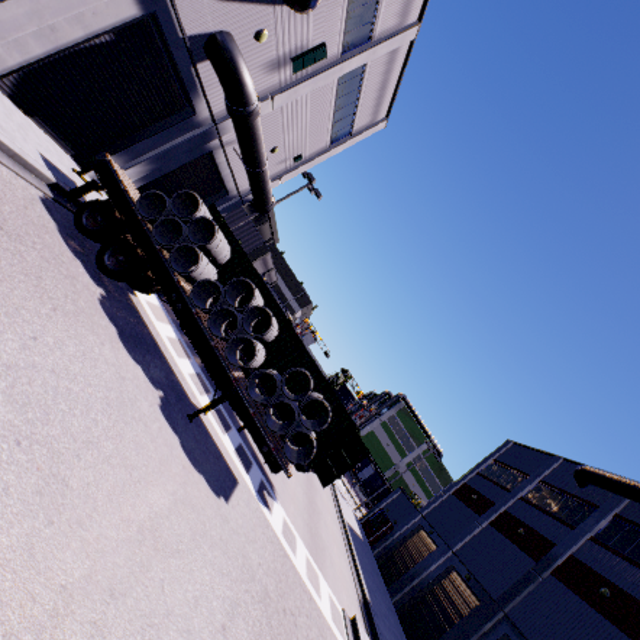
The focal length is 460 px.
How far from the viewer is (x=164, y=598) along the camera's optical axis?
6734 mm

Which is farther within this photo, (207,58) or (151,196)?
(207,58)

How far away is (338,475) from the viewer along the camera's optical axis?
1630 cm

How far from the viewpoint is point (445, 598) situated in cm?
2901

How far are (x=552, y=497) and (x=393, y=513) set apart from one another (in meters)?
17.6

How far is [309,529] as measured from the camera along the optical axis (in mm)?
19981

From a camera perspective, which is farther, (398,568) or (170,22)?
(398,568)

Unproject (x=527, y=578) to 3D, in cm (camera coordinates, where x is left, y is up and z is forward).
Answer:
(-1080, -1307, 2478)

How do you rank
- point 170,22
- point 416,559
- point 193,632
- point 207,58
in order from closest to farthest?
point 193,632
point 170,22
point 207,58
point 416,559

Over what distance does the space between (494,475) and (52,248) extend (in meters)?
37.0

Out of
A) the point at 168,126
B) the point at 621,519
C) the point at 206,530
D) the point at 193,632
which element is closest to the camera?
the point at 193,632

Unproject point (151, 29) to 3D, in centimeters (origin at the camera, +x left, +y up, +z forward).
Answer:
(474, 825, 1262)

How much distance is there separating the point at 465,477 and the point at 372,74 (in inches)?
1315

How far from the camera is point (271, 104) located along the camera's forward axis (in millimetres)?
18446

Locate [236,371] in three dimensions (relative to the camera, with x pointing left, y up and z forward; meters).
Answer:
(2.24, -1.32, 13.38)

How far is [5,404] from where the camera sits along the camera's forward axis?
5.79 meters

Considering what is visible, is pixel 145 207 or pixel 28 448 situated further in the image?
pixel 145 207

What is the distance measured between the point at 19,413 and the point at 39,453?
0.54 m

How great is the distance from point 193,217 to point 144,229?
154 centimetres

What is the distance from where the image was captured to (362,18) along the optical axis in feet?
54.7

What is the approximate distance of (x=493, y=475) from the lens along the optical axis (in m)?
38.3

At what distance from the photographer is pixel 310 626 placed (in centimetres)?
1237

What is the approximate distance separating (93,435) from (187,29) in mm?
11466
